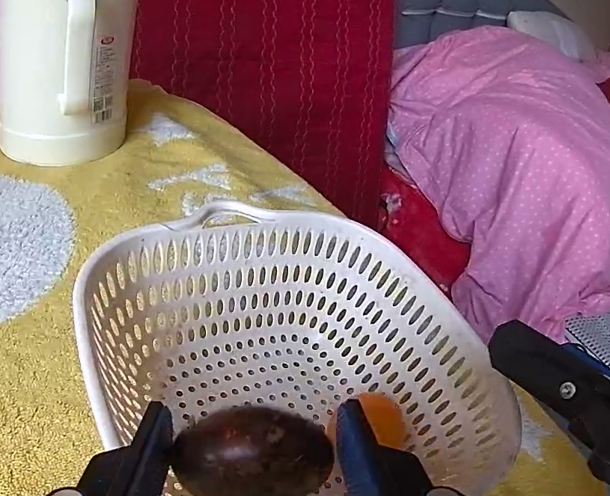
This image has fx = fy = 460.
Next, the distance between the surface at (172, 51) and the surface at (253, 63). Measure in centimetres. Roughly is fine.
Answer: 19 cm.
Next, the distance between the surface at (114, 92) and the surface at (562, 94). Measure in centimetres. Roughly is fine.
Answer: 123 cm.
Next, the distance between the surface at (328, 132) and the surface at (533, 485). Measure in centimetres. Roughly is fine.
Answer: 100 cm.
How much further away from here is the surface at (328, 132) than the surface at (114, 92) in centimetres? Roughly is fine.
Answer: 77 cm.
Which is closer to where the photo was taken from, the surface at (562, 94) or the surface at (253, 63)?
Answer: The surface at (253, 63).
